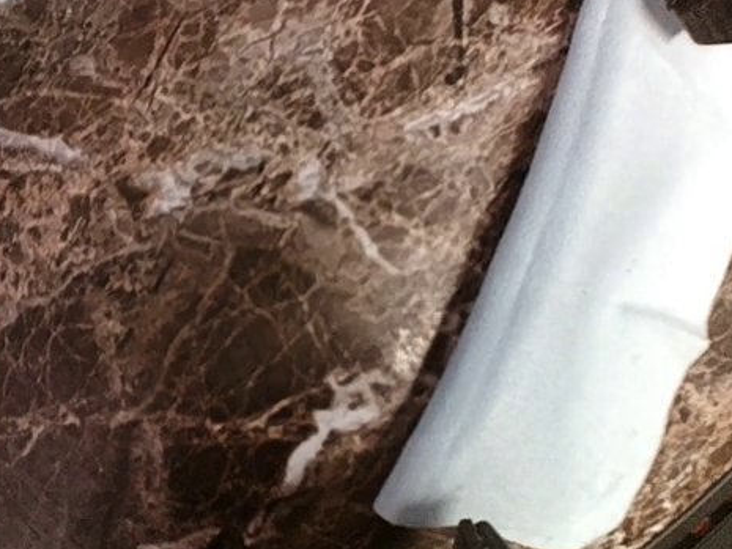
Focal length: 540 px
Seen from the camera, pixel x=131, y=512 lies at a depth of 0.098 m.
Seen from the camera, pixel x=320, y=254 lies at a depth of 0.099 m.
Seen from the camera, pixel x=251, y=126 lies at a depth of 0.094 m.
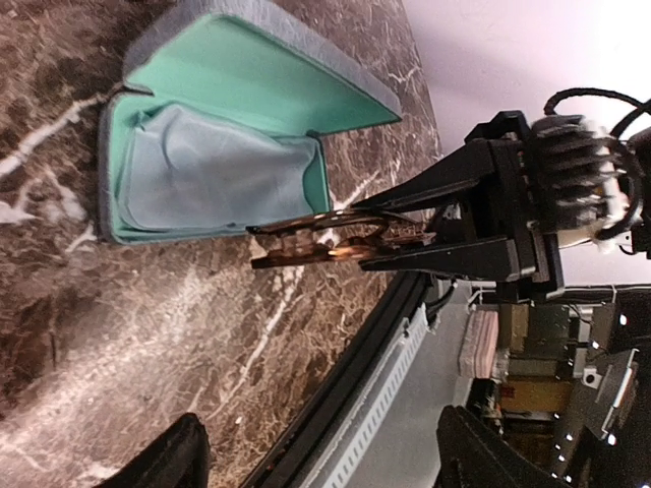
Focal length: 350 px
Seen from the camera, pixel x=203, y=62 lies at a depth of 0.128 m.
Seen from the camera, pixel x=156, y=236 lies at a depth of 0.147 m.
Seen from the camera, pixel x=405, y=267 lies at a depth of 0.170 m.
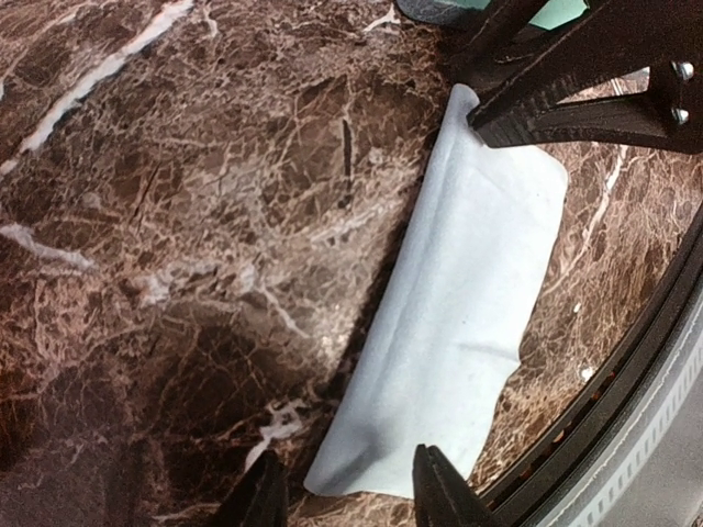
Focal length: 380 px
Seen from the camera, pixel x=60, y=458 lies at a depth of 0.083 m.
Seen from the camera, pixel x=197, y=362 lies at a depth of 0.096 m.
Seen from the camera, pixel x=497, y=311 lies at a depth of 0.125 m.
